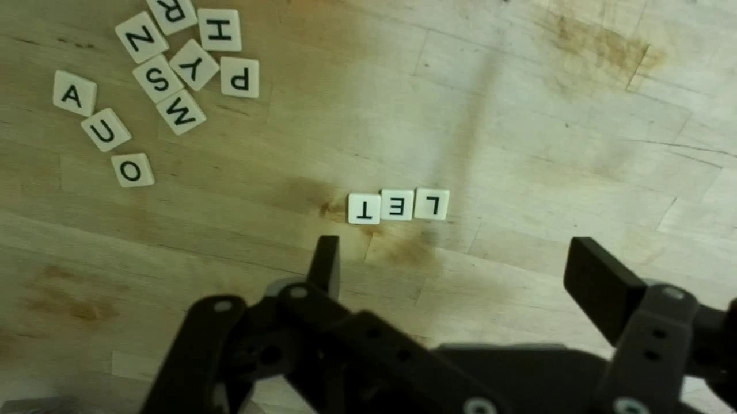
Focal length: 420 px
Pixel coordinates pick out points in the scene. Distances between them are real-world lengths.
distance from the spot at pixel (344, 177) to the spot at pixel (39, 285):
8.4 inches.
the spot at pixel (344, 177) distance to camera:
9.6 inches.
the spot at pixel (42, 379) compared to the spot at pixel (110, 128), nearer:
The spot at pixel (110, 128).
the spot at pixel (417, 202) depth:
9.7 inches.
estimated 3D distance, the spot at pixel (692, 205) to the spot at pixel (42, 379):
17.8 inches.
